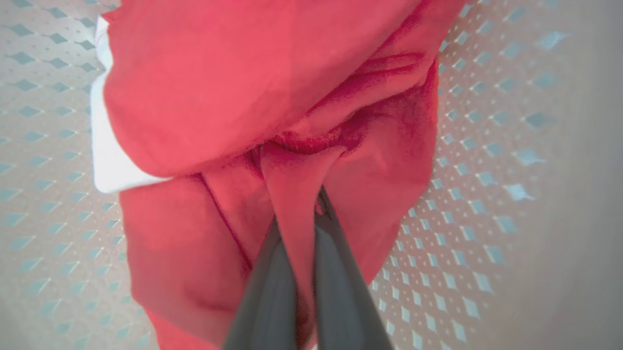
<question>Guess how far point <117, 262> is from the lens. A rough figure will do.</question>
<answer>The depth is 161 millimeters.</answer>
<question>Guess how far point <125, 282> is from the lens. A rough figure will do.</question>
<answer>The depth is 158 millimeters.</answer>
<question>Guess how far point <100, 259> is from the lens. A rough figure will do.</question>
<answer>The depth is 153 millimeters.</answer>
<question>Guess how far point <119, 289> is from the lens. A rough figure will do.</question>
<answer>The depth is 152 millimeters.</answer>
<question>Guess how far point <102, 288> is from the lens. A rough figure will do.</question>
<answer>The depth is 146 millimeters.</answer>
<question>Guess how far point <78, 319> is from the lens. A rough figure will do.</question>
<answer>The depth is 126 millimeters.</answer>
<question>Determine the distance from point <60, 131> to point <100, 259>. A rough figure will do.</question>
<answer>Roughly 86 millimeters in a straight line.</answer>
